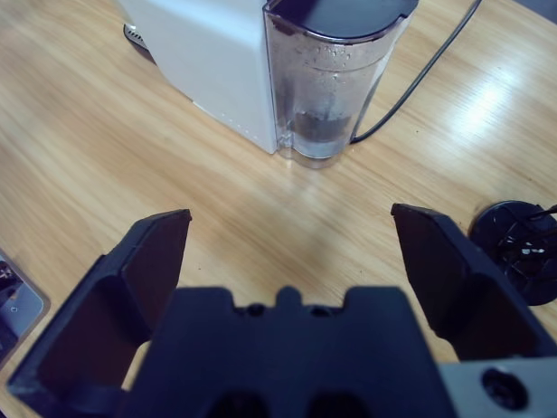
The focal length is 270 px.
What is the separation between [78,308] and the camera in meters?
0.07

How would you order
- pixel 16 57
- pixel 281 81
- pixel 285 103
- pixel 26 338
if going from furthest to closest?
pixel 16 57 > pixel 26 338 > pixel 285 103 > pixel 281 81

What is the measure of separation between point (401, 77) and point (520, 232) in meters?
0.23

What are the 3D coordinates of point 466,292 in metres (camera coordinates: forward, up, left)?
(0.075, -0.024, -0.055)

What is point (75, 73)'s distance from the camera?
37.0 centimetres

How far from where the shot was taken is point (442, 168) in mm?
308

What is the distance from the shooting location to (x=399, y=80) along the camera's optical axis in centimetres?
34.7

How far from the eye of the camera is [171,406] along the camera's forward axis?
0.04m

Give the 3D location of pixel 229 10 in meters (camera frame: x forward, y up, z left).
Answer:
(0.178, 0.126, 0.031)

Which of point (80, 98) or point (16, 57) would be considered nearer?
point (80, 98)

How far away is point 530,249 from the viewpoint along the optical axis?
0.26 m

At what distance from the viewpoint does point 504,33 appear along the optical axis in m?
0.36

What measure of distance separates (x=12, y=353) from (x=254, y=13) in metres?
0.38

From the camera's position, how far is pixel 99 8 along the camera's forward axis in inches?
15.97

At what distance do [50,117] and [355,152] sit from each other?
38.4 cm

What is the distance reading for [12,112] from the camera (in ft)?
1.16

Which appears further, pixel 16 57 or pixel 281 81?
pixel 16 57

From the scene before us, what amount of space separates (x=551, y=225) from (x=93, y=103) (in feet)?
1.82

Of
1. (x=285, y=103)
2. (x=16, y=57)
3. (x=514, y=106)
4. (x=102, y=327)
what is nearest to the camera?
(x=102, y=327)

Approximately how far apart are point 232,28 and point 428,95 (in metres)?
0.27

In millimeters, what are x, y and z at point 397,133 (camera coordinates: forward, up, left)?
(325, 91, -143)

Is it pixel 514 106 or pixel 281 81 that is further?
pixel 514 106

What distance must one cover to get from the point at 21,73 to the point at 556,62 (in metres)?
0.73
